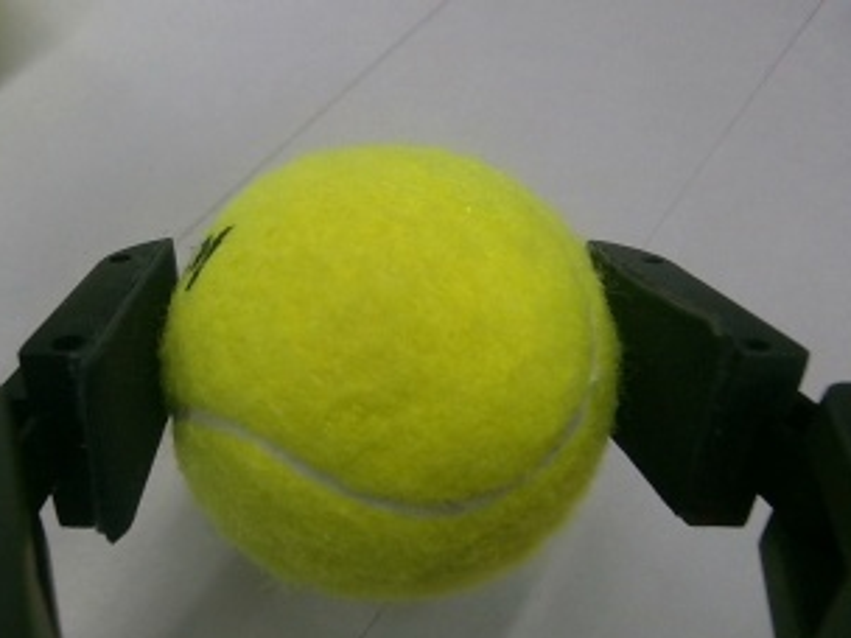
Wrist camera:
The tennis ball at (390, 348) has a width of 2.6 inches.
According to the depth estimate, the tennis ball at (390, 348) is 3.0 inches from the camera.
